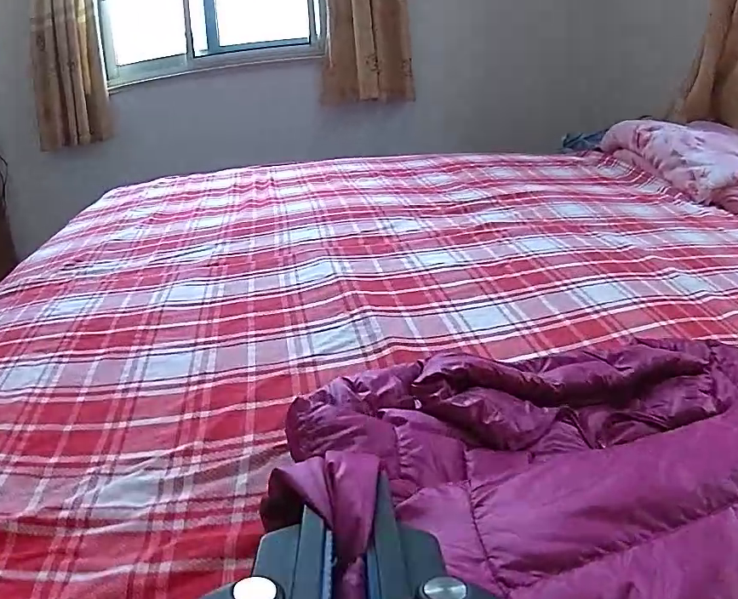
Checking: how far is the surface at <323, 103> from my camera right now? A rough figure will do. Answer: 2.1 metres.
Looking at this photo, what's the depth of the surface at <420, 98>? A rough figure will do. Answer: 2.1 metres.
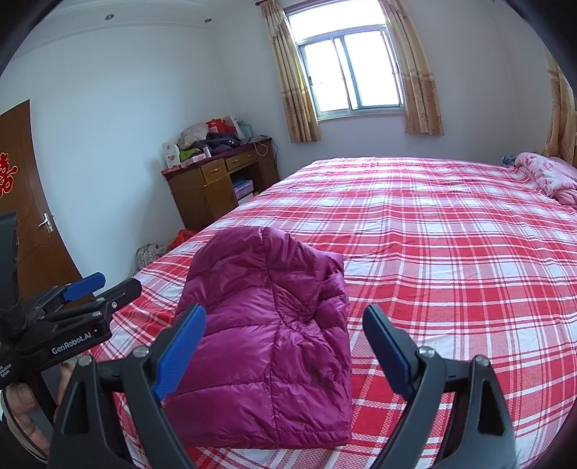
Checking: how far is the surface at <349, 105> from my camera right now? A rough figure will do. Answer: 1.9 metres.
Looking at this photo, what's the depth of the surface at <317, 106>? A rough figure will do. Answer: 2.1 metres.
